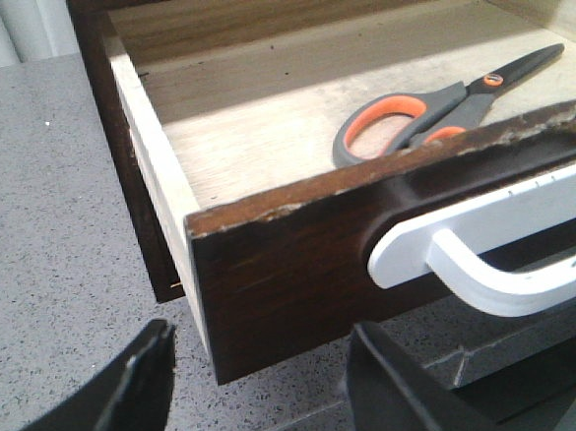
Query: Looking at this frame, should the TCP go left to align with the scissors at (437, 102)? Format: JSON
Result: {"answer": false}
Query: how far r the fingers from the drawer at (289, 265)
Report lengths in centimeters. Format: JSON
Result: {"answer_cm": 3.4}
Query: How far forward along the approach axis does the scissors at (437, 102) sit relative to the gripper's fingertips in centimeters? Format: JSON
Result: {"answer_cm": 19.2}
